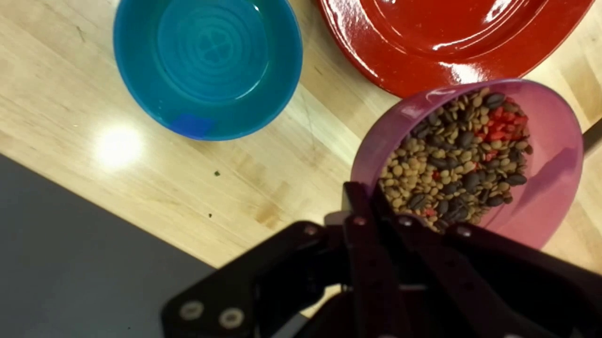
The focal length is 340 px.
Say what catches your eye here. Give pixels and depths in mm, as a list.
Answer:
- pink bowl (547, 202): 195 mm
- blue bowl (214, 46): 268 mm

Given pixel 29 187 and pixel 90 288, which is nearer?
pixel 29 187

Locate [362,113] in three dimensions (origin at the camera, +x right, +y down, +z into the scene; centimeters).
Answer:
(5.8, -5.2, 32.3)

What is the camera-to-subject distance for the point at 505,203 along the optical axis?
0.21 m

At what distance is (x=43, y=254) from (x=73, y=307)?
7.1 cm

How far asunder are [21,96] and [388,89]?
0.946ft

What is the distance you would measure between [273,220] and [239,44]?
17.5cm

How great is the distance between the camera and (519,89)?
0.17m

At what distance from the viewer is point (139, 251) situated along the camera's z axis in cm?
34.1

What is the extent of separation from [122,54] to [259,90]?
0.333 ft

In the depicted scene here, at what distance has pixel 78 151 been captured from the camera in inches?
11.34

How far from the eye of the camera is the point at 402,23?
11.40 inches

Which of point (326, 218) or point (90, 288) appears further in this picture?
point (90, 288)

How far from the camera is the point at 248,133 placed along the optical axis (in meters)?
0.26

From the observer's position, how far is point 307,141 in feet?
1.07

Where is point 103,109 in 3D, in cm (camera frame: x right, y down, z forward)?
(-15.9, -4.8, 27.8)

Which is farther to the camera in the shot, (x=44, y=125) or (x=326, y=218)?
(x=44, y=125)

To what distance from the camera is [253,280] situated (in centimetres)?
9.3
